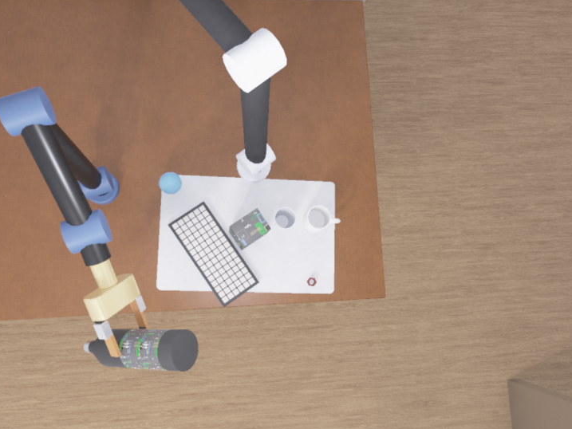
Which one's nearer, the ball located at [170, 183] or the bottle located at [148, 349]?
bottle

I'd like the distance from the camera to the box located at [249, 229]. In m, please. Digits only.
1.31

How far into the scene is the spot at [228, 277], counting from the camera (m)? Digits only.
1.44

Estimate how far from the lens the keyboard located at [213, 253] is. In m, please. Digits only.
1.44

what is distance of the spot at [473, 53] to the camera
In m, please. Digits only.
2.34

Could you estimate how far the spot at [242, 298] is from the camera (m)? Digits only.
1.45

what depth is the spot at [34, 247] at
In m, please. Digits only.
1.40

